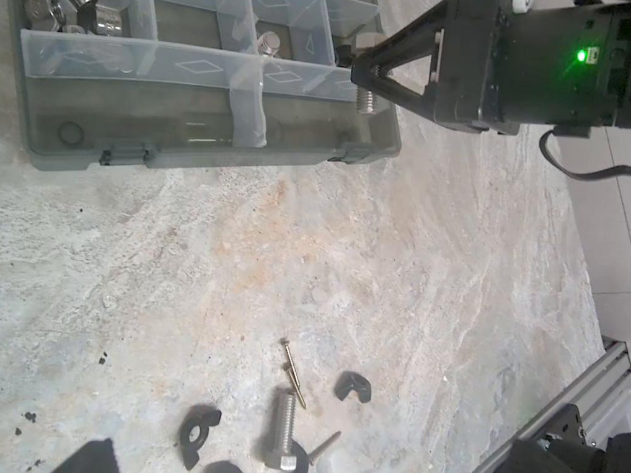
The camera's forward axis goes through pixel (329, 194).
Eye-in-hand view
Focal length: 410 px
vector from the fingertips to the silver bolt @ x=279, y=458, camera axes (x right, y up, z backward), in inches? (-0.9, -4.5, -8.8)
Identify the screw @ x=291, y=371 and give its position relative to the camera as x, y, z in inches, using the axes x right, y up, z backward. (-0.6, -4.5, -13.8)
